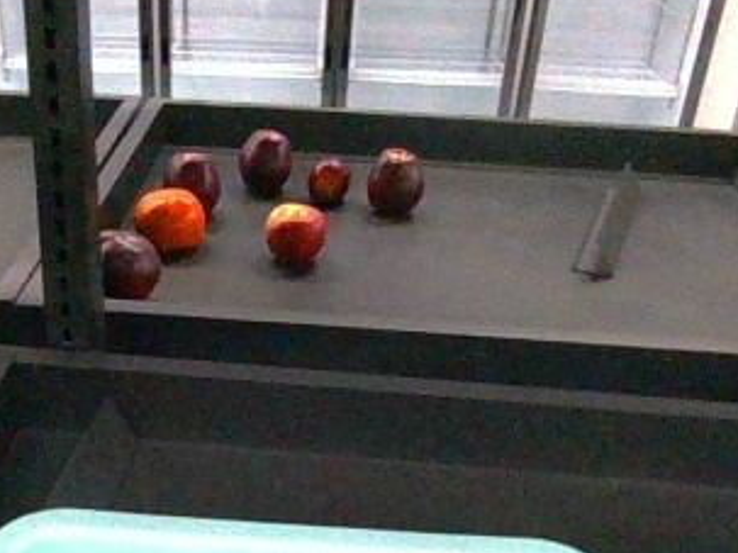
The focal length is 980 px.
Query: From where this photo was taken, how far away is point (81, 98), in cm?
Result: about 75 centimeters
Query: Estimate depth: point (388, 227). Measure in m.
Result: about 1.38 meters
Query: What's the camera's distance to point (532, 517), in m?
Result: about 0.79 meters
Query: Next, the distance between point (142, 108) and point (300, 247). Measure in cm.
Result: about 52 centimeters
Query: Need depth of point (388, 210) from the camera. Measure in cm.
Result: about 141 centimeters
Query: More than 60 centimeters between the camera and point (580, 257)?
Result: yes
